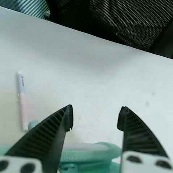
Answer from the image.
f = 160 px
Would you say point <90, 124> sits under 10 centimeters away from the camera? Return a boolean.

false

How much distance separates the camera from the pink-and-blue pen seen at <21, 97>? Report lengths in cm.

About 30.8 centimeters from the camera.

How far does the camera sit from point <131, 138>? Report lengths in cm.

Approximately 10.8 centimeters.

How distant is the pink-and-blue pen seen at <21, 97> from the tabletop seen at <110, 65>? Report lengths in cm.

Around 19.3 centimeters, point to point.

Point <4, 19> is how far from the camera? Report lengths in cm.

It's roughly 40.0 centimeters from the lens.

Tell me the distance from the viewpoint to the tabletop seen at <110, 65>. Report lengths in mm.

Its depth is about 356 millimeters.

